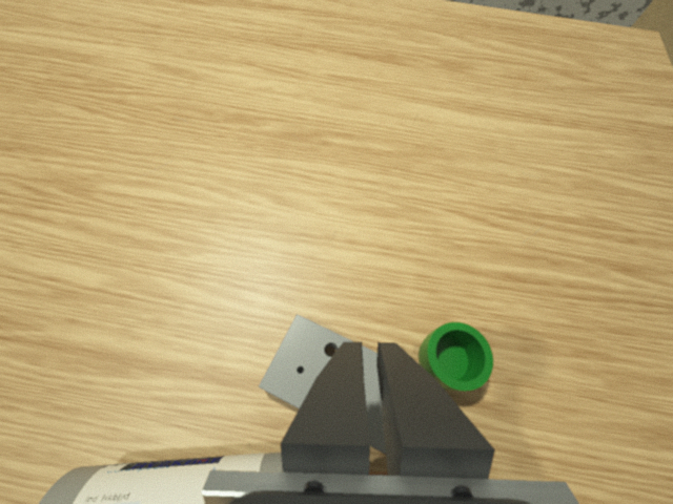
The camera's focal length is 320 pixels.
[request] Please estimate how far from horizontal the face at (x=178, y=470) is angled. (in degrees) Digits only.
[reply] 65
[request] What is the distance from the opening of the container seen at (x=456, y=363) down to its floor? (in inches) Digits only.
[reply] 1
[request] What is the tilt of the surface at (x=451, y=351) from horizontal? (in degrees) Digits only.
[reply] 0
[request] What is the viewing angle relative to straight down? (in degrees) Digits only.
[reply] 24
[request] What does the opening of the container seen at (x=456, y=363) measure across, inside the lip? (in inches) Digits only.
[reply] 1
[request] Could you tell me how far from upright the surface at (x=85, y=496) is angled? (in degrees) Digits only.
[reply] 47
